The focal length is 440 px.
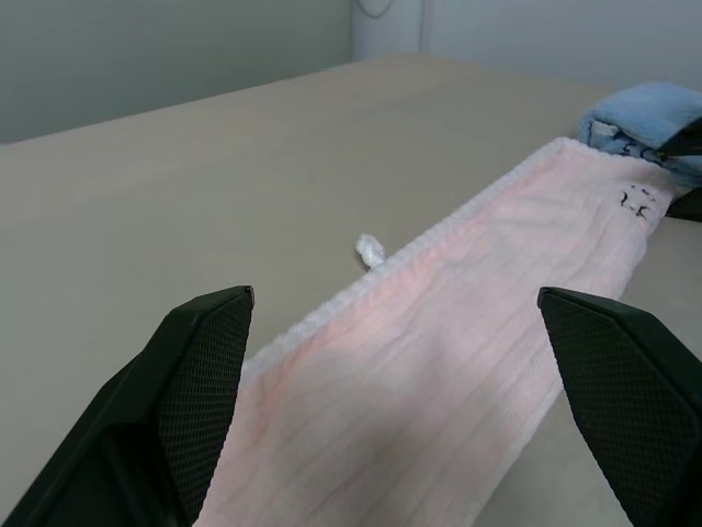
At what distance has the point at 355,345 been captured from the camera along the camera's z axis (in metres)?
0.217

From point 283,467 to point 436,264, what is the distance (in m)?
0.153

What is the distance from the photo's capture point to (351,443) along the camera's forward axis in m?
0.178

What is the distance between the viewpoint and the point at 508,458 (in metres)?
0.174

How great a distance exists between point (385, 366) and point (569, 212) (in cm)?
20.2

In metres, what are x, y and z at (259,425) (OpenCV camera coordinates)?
(-0.039, 0.068, 0.183)

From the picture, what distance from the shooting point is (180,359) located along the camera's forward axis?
66 mm

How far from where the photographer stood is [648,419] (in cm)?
6.5

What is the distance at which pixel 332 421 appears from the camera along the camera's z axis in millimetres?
184

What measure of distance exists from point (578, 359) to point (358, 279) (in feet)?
0.613

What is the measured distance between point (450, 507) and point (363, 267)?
152mm

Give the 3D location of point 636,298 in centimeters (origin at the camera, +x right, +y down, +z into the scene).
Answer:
(16.6, 2.0, 25.0)

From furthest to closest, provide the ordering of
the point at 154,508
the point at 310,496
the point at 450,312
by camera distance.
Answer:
the point at 450,312 > the point at 310,496 > the point at 154,508

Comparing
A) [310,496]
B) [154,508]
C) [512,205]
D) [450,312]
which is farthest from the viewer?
[512,205]

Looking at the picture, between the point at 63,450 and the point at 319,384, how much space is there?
0.148m

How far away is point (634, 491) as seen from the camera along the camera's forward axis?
2.71 inches

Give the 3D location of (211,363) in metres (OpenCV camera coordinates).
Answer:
(-0.025, 0.018, 0.077)

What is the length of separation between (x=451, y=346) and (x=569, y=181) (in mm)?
219

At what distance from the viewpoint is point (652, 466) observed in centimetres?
6.5

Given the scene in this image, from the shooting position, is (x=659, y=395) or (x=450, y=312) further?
(x=450, y=312)

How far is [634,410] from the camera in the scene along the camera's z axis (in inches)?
2.71

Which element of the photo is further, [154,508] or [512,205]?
[512,205]

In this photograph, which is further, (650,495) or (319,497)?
(319,497)
